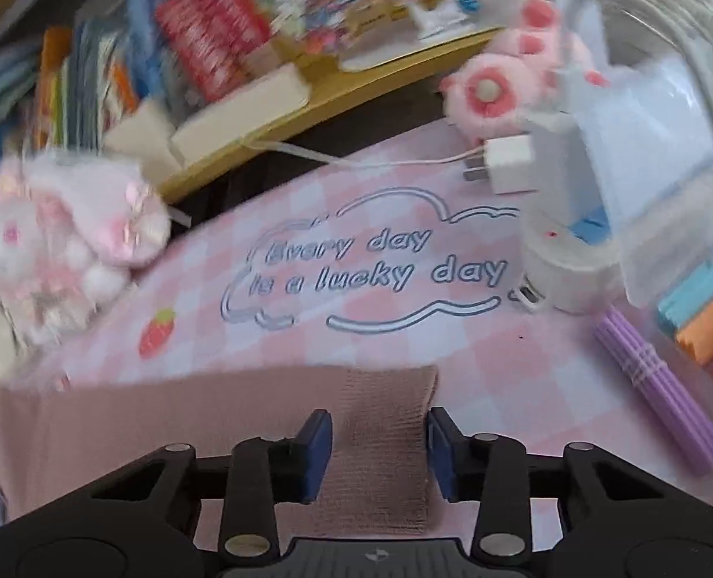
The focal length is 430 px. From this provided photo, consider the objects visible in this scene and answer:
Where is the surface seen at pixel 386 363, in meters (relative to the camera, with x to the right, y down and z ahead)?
(0.013, 0.033, 0.191)

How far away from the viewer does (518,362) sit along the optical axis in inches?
6.47

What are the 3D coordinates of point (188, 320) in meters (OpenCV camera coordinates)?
(-0.113, 0.020, 0.276)

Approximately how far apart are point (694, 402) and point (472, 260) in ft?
0.41

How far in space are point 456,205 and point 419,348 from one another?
0.09 m

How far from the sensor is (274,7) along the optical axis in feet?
0.95

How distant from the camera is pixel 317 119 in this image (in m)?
0.32

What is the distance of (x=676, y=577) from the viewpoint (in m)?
0.04

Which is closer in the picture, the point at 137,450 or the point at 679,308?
the point at 679,308

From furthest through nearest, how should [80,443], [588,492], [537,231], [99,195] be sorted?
[99,195]
[80,443]
[537,231]
[588,492]

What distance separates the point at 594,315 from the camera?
0.16 m

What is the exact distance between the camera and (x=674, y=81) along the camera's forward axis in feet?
0.37

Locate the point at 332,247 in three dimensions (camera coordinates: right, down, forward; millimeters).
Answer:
(-15, -25, 259)

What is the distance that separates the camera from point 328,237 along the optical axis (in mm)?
268

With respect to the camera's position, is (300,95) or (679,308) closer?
(679,308)

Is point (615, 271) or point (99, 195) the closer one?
point (615, 271)

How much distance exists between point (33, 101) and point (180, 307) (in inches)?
12.18

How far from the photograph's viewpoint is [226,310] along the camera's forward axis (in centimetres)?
26.5

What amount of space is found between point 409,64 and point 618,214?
0.772 ft

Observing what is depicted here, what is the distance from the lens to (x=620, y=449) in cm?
12.4

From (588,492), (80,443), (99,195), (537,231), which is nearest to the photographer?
(588,492)

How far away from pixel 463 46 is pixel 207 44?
21.4 centimetres

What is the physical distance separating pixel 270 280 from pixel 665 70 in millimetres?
235
